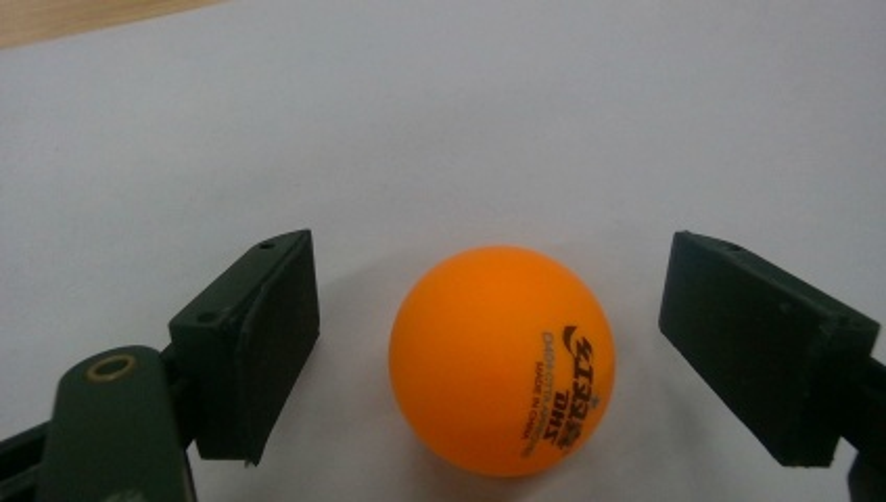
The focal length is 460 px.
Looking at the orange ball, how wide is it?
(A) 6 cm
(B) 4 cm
B
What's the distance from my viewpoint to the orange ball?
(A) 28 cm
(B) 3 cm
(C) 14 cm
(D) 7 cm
D
